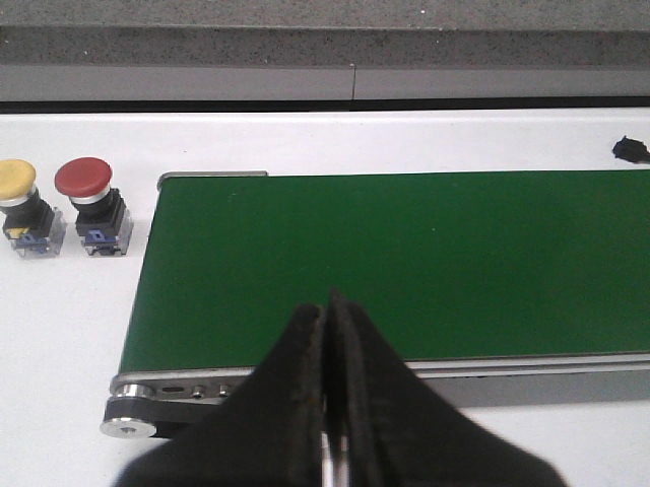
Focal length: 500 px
Q: moving the gripper right: does that increase its distance from the yellow button at pixel column 16, row 172?
A: yes
Q: How do I get the red button at pixel column 82, row 178 to the location of the yellow button at pixel column 16, row 172? Answer in camera directions: left/right, up/down, forward/back. A rough figure will do.
A: left by 0.05 m, up by 0.00 m, forward by 0.00 m
